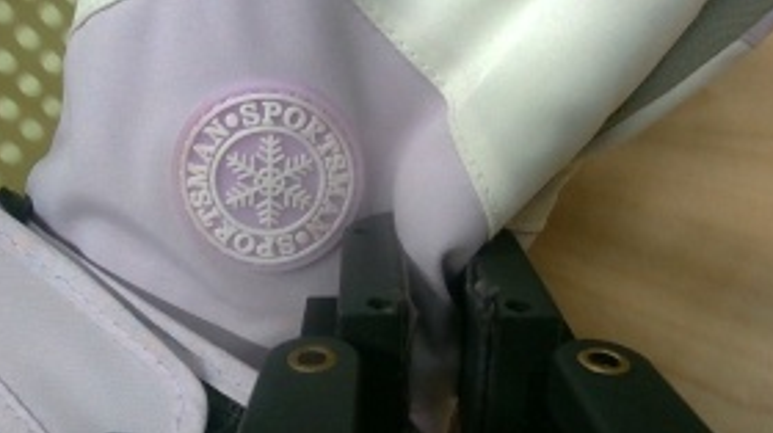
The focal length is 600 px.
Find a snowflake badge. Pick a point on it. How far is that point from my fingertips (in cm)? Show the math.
Where the fingertips would meet: at (410, 285), depth ≈ 11.2 cm
Snowflake badge: at (266, 183), depth ≈ 9.0 cm
Ahead = object depth - fingertip depth = 9.0 - 11.2 = -2.2 cm
Right of the fingertips ≈ -2.3 cm
Down from the fingertips ≈ -1.7 cm
Total distance = √(ahead² + right² + down²) = √((-2.2)² + (-2.3)² + (-1.7)²) = 3.6 cm
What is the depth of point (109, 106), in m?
0.091
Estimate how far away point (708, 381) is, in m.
0.156
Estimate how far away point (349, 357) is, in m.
0.072
